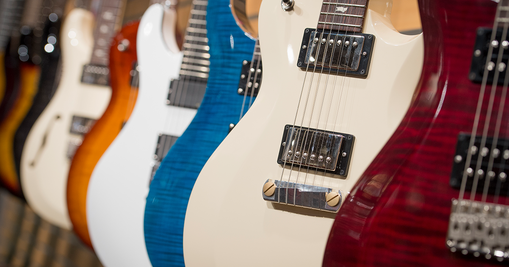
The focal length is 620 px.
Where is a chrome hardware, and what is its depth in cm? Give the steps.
Pixel: (336, 53)
Edges: (300, 50), (370, 54)
Apparent size = sqrt((370 - 300)**2 + (54 - 50)**2) = 70 px
Physical size ~ 8.3 cm
Distance from the camera = focal length * physical size / apparent size = 620 * 8.3 / 70 = 73.5 cm
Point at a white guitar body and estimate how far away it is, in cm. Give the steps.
Pixel: (58, 123)
Edges: (41, 216), (88, 12)
Apparent size = sqrt((88 - 41)**2 + (216 - 12)**2) = 209 px
Physical size ~ 39.6 cm
Distance from the camera = focal length * physical size / apparent size = 620 * 39.6 / 209 = 117.5 cm
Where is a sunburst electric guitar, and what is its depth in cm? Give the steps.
Pixel: (105, 125)
Edges: (74, 232), (136, 22)
Apparent size = sqrt((136 - 74)**2 + (232 - 22)**2) = 219 px
Physical size ~ 36.8 cm
Distance from the camera = focal length * physical size / apparent size = 620 * 36.8 / 219 = 104.2 cm
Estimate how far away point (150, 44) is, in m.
0.992
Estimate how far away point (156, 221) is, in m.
0.806
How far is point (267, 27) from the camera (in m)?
0.765
